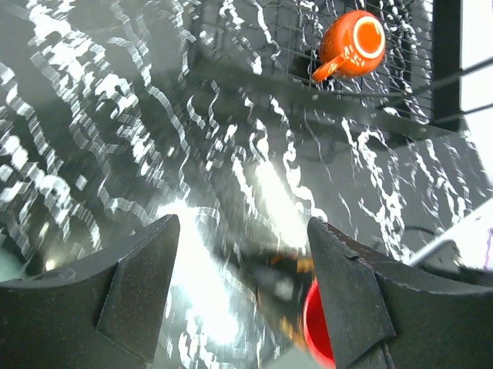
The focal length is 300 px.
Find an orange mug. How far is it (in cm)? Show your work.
Pixel: (351, 44)
Opposite edges: (319, 49), (385, 39)
Size in pixels = √((385 − 319)² + (49 − 39)²) = 67 px
Actual size ≈ 8.5 cm
Distance = focal length × actual size / size in pixels = 300 × 8.5 / 67 = 38.1 cm
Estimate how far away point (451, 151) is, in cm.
54.5
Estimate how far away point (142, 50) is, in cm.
35.8
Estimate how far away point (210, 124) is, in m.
0.381
